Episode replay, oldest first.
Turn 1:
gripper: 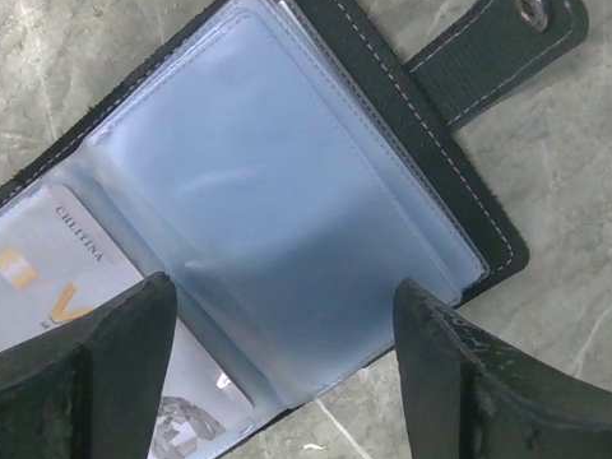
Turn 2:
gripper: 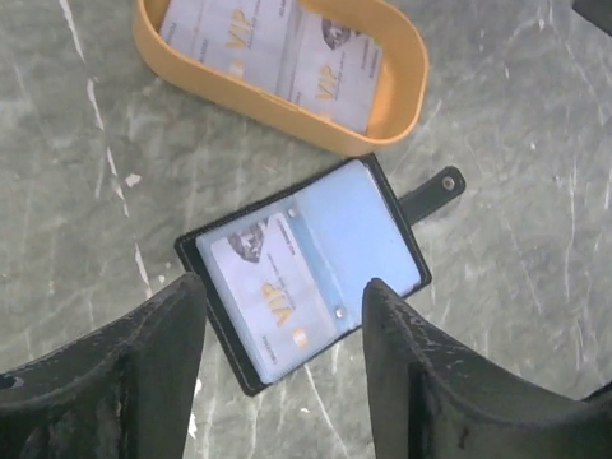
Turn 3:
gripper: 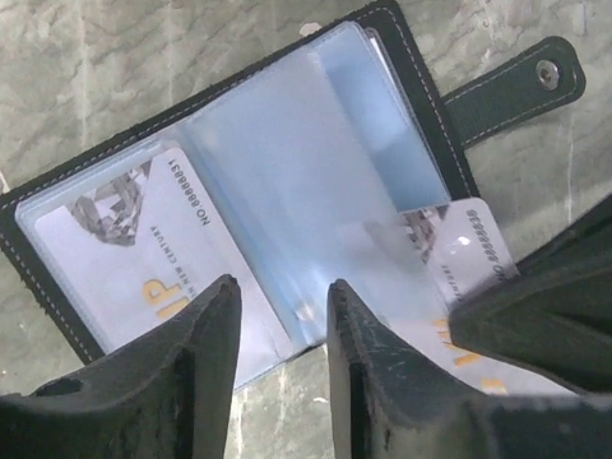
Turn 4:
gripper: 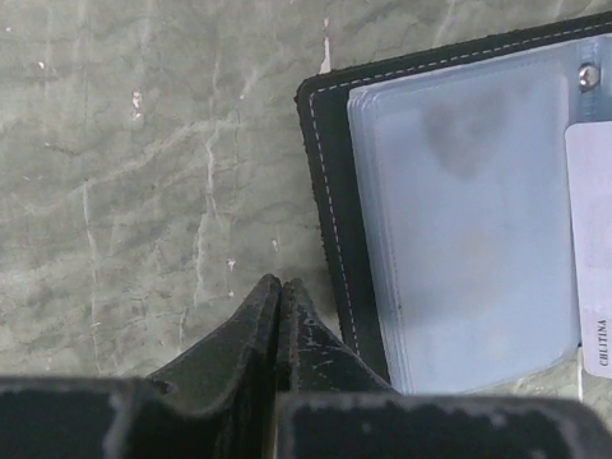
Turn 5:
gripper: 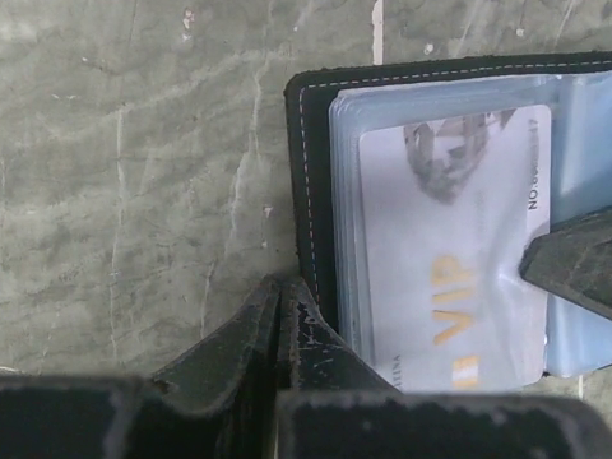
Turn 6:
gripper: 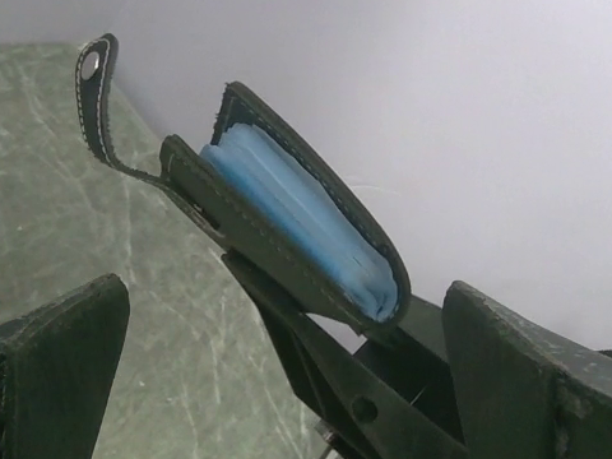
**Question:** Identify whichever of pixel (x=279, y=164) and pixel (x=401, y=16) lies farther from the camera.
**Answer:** pixel (x=401, y=16)

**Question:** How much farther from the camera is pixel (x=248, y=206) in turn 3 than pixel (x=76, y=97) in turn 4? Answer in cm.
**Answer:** 5.5 cm

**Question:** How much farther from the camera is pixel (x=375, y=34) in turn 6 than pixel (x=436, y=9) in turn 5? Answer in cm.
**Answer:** 54.3 cm

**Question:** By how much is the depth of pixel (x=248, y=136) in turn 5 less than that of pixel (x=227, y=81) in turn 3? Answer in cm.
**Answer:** 4.8 cm

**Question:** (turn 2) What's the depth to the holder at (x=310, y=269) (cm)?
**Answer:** 35.1 cm

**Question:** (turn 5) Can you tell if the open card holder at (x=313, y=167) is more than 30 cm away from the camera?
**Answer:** no

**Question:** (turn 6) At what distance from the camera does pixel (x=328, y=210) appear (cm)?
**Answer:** 14.7 cm

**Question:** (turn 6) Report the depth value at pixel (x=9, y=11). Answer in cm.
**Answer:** 71.8 cm

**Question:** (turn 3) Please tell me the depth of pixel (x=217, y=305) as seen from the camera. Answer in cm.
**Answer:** 11.6 cm

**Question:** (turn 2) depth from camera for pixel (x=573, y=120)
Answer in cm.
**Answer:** 49.8 cm

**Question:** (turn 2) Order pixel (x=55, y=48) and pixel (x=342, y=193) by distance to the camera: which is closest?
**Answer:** pixel (x=55, y=48)

